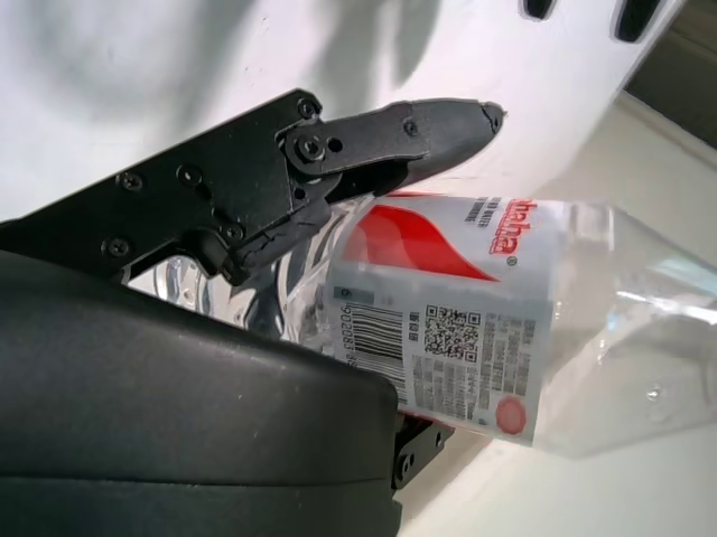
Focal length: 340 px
sensor-to-surface at 90,262 distance ... 6 cm
depth at the surface at 85,251 ... 6 cm
the surface at 72,239 camera range ... 6 cm
